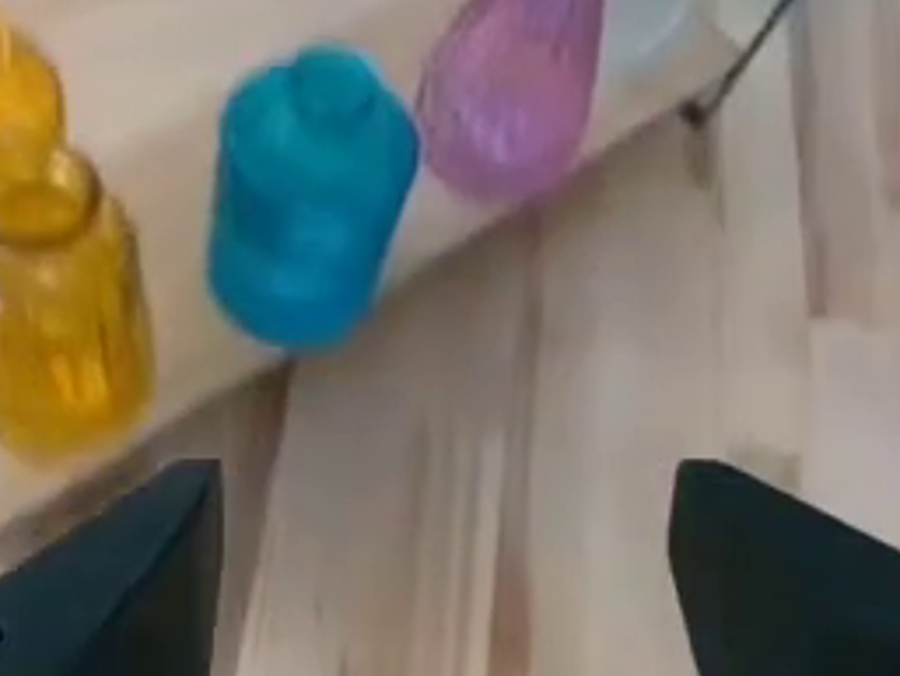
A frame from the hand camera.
The longest measurement of the teal vase seen at (299, 194) is around 10.6 cm.
The teal vase seen at (299, 194) measures 5.8 cm across.
The teal vase seen at (299, 194) and the pink vase seen at (537, 8) are 12.0 cm apart.
